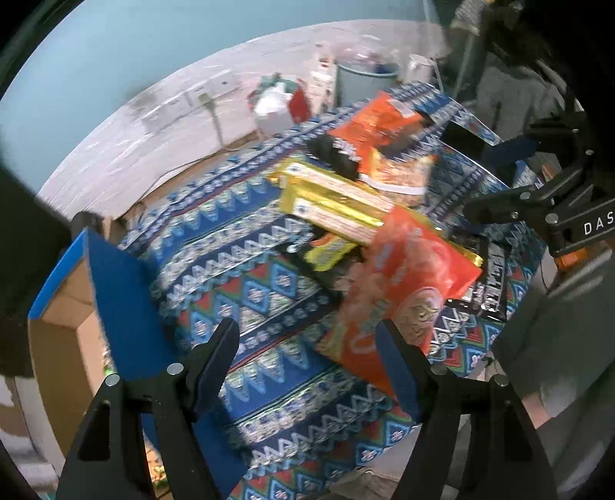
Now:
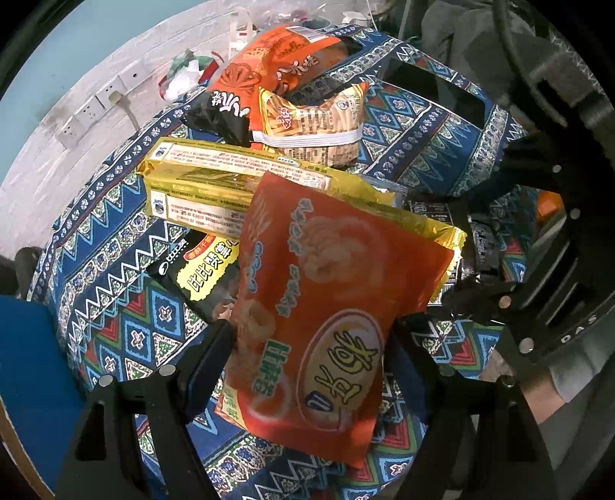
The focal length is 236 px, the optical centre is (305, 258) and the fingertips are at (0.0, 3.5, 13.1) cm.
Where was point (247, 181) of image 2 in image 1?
[366, 207]
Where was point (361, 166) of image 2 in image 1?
[422, 208]
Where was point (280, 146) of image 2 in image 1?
[379, 188]
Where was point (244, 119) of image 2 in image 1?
[356, 163]
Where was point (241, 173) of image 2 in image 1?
[360, 201]
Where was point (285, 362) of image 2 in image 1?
[385, 312]
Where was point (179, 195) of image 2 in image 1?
[323, 207]
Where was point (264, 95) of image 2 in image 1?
[376, 154]
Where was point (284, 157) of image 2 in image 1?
[383, 196]
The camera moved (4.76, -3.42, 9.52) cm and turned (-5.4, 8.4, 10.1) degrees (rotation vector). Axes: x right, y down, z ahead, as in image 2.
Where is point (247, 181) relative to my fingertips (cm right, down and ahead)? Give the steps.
Same point in image 1: (366, 207)
Lens distortion: too large to triangulate
Estimated depth ≈ 13.2 cm
Right of the camera ≈ -3.5 cm
Down from the camera ≈ -4.6 cm
From the fingertips = (right, down, depth) - fingertips = (-3.5, -4.6, 13.2) - (0.0, 3.5, 13.1) = (-3.5, -8.1, 0.1) cm
Between the fingers? no
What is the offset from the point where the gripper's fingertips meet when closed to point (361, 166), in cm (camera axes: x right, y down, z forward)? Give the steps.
Same point in image 1: (422, 208)
Lens distortion: too large to triangulate
Estimated depth ≈ 19.8 cm
Right of the camera ≈ 5.0 cm
Down from the camera ≈ -8.4 cm
From the fingertips = (right, down, depth) - fingertips = (5.0, -8.4, 19.8) - (0.0, 3.5, 13.1) = (5.0, -11.9, 6.7) cm
Between the fingers? no
